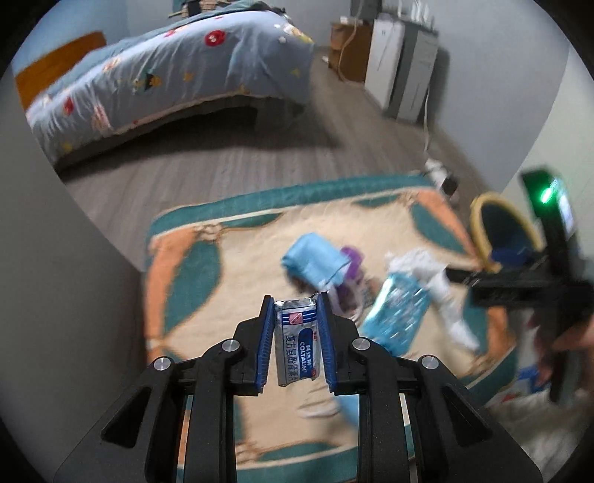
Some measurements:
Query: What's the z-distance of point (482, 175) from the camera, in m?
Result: 0.71 m.
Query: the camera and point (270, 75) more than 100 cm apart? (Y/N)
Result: N.
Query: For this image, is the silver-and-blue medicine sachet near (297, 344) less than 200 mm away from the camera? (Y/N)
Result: Y.
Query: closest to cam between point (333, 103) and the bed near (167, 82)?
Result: The bed near (167, 82).
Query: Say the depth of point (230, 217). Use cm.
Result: 32 cm.
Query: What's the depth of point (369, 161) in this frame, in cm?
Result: 80 cm.
